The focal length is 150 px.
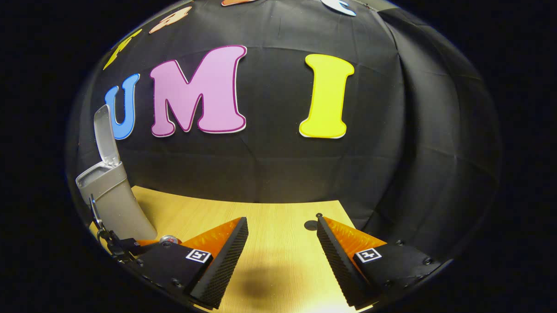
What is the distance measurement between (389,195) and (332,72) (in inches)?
25.21

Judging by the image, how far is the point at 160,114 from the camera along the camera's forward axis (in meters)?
0.36

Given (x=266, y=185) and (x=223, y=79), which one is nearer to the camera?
(x=223, y=79)

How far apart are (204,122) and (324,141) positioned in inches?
14.86

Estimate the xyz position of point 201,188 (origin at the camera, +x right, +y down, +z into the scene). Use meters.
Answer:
(-0.302, 0.141, 0.511)

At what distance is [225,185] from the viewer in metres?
0.51

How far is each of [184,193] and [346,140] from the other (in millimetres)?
680

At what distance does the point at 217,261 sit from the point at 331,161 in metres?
0.48

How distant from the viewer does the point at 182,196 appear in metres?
0.54

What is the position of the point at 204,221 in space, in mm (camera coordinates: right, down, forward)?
(-255, 255, 415)

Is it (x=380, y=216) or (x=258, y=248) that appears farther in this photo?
(x=380, y=216)

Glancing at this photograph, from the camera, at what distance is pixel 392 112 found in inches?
16.66

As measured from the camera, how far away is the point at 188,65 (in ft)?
1.00

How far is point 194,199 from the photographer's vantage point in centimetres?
54.0

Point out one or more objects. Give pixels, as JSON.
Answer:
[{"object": "matching grey lid", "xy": [104, 135]}]

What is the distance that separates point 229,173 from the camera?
480 millimetres

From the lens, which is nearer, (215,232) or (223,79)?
(215,232)

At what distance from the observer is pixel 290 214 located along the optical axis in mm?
491
